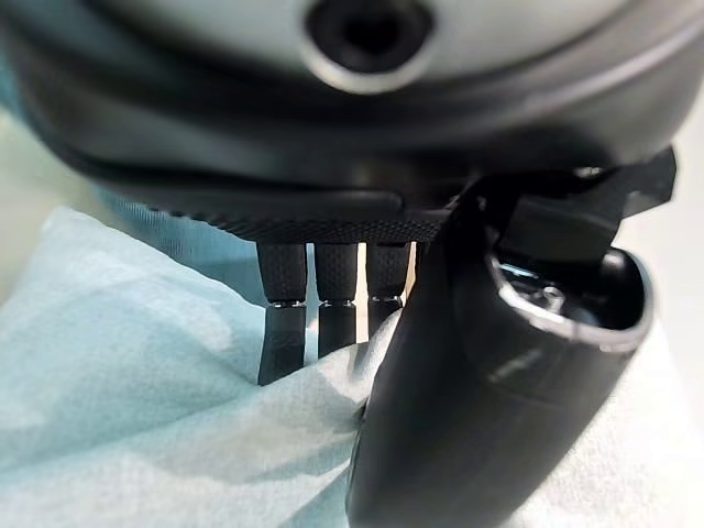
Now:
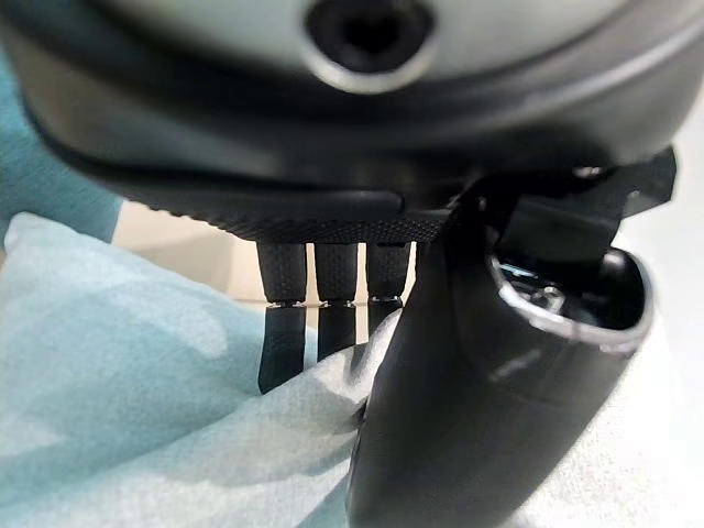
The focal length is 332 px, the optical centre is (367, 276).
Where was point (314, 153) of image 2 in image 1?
on the gripper
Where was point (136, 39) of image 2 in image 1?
on the gripper
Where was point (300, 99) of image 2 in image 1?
on the gripper
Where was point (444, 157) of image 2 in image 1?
on the gripper
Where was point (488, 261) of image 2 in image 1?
on the gripper
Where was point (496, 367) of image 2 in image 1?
on the gripper
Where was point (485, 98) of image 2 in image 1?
on the gripper
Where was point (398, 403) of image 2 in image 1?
on the gripper
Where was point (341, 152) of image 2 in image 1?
on the gripper
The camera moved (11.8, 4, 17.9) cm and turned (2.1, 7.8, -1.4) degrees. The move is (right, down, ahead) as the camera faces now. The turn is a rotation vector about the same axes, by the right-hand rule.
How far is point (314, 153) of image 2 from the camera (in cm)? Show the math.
Match in image 1: it moves with the camera, so can't triangulate
Estimated depth ~ 5.7 cm
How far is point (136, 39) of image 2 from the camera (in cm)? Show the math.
Match in image 1: it moves with the camera, so can't triangulate
Estimated depth ~ 4.2 cm
